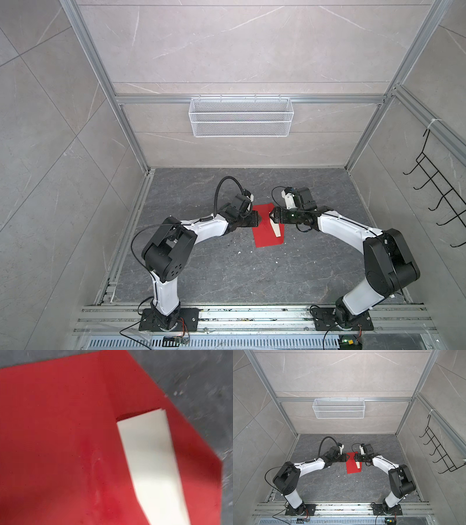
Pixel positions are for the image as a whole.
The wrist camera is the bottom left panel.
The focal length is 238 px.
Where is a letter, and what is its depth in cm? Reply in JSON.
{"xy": [157, 486], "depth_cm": 19.0}
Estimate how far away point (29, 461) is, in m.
0.148
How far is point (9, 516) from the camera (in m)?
0.138
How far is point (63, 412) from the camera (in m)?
0.164
